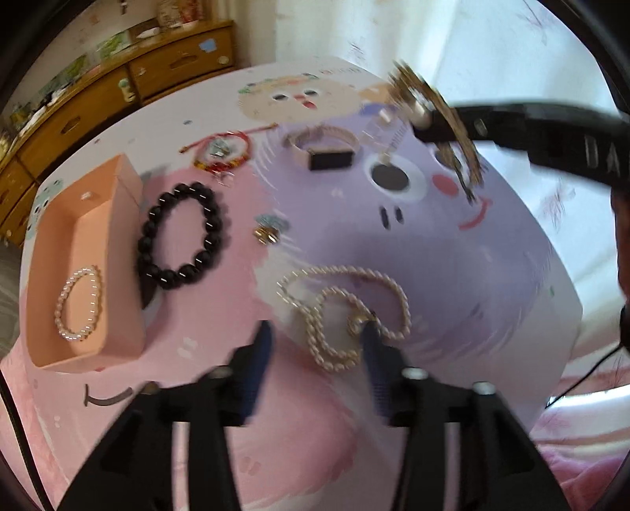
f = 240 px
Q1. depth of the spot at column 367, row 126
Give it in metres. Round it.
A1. 0.25 m

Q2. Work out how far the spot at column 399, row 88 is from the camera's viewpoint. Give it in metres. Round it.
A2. 0.08 m

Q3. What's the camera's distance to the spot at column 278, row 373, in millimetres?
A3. 143 mm

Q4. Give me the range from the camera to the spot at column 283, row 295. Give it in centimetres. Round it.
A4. 16 cm

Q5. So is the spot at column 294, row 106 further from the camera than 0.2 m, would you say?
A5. yes

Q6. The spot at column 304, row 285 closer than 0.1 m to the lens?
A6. no

